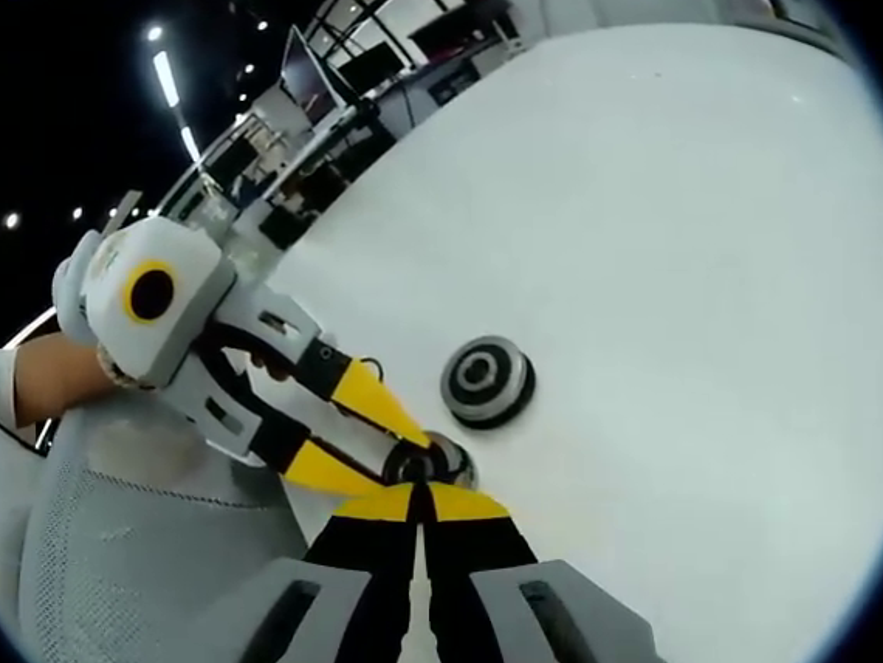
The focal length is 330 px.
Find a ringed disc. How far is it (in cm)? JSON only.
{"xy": [487, 380], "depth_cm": 13.8}
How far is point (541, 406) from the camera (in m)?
0.139
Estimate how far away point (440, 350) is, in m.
0.195
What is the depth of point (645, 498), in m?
0.088
